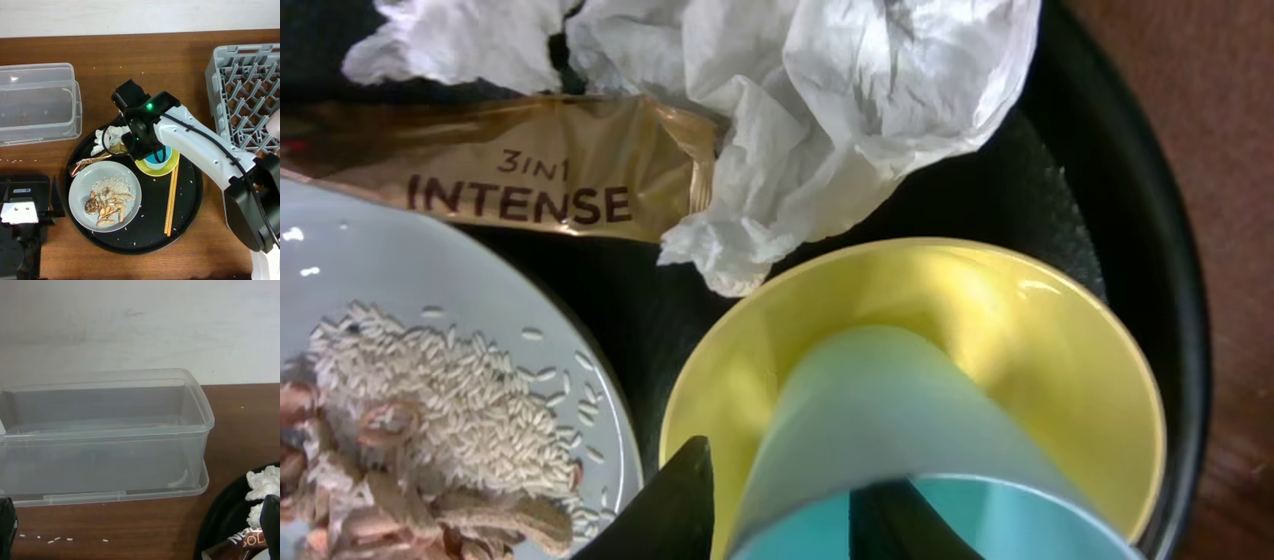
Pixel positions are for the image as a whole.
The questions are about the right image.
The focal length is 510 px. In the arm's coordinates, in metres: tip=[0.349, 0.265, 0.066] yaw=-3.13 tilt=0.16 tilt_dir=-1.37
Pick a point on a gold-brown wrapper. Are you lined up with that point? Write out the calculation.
Gold-brown wrapper: pixel (514, 177)
Where the gripper would land: (778, 364)
Error right in the picture ≈ -0.065 m
Error up in the picture ≈ 0.050 m
Picture right, in the arm's axes = (cos(yaw), sin(yaw)) = (cos(-3.13), sin(-3.13)) = (-1.000, -0.012)
Picture up, in the arm's axes = (-sin(yaw), cos(yaw)) = (0.012, -1.000)
Move = error right × picture right + error up × picture up = -0.065 × (-1.000, -0.012) + 0.050 × (0.012, -1.000) = (0.066, -0.049) m
Goal = tip + move = (0.349, 0.265) + (0.066, -0.049) = (0.415, 0.216) m
Length of the move = √(0.066² + (-0.049)²) = 0.082 m
Lined up (within 0.02 m)? 0.082 ≥ 0.02, so no
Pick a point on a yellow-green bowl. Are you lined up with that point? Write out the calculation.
Yellow-green bowl: pixel (933, 311)
Where the gripper would land: (778, 364)
Error right in the picture ≈ 0.044 m
Error up in the picture ≈ 0.011 m
Picture right, in the arm's axes = (cos(yaw), sin(yaw)) = (cos(-3.13), sin(-3.13)) = (-1.000, -0.012)
Picture up, in the arm's axes = (-sin(yaw), cos(yaw)) = (0.012, -1.000)
Move = error right × picture right + error up × picture up = 0.044 × (-1.000, -0.012) + 0.011 × (0.012, -1.000) = (-0.044, -0.012) m
Goal = tip + move = (0.349, 0.265) + (-0.044, -0.012) = (0.305, 0.253) m
Length of the move = √((-0.044)² + (-0.012)²) = 0.046 m
Lined up (within 0.02 m)? 0.046 ≥ 0.02, so no
